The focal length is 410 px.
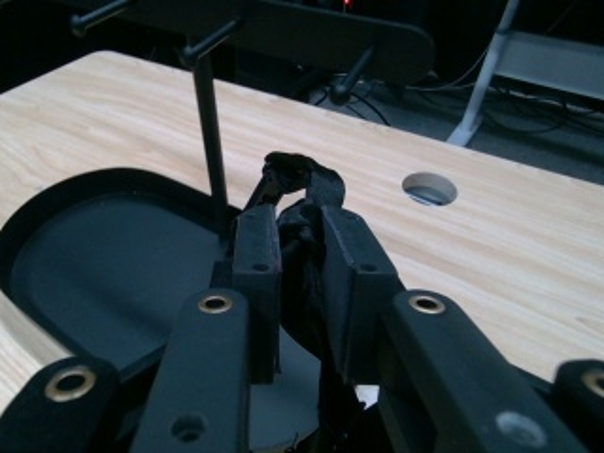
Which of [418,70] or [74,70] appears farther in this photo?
[74,70]

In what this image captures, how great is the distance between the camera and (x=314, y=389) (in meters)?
0.251

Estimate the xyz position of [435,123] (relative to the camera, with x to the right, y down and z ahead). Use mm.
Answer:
(516, -403, 1658)

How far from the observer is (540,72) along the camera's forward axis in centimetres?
139.1

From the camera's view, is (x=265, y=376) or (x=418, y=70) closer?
(x=265, y=376)

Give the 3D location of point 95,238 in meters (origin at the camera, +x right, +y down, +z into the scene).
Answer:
(-0.175, 0.010, 0.332)

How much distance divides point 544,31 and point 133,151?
4.905 ft

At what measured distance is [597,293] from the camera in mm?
315

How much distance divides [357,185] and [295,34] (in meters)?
0.222

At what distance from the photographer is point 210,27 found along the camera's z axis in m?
0.202

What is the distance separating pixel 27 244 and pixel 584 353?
1.378ft

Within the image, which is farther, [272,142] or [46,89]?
[46,89]

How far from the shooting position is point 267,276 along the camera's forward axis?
7.6 cm

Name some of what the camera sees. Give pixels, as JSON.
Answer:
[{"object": "strap", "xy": [299, 178]}]

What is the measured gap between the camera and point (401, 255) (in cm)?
33.4

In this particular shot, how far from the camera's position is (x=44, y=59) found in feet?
3.656

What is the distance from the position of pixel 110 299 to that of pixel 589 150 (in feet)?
5.719

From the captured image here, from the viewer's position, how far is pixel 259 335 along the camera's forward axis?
0.078m
